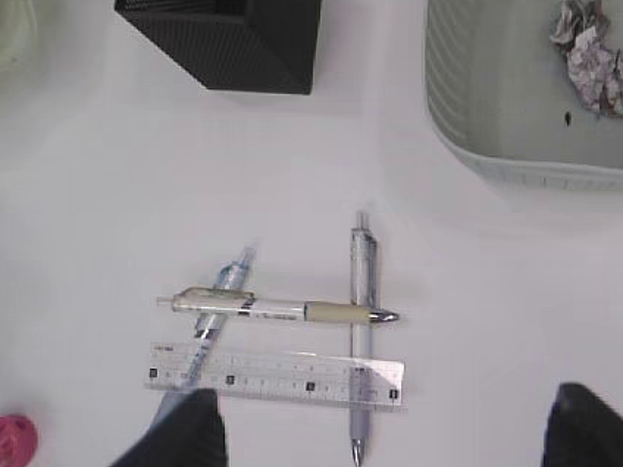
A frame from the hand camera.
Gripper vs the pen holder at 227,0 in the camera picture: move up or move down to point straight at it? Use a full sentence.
As shown by the wrist cam, the gripper reaches the pen holder at 227,0 in aim by moving up.
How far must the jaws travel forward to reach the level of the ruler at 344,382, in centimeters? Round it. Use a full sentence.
Counting only the direction the gripper points, the ruler at 344,382 is ahead of the jaw tips by 26 centimeters.
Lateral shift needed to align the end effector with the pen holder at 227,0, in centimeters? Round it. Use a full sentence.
The lateral shift required before the jaws line up with the pen holder at 227,0 is 9 centimeters to the left.
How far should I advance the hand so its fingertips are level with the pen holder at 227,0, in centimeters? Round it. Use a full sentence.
Looking down the gripper's axis, the fingertips are behind the pen holder at 227,0 by 40 centimeters.
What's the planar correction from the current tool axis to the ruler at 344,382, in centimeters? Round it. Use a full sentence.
Aligning the claw with the ruler at 344,382 in the gripper's frame takes 2 centimeters to the left and 17 centimeters down.
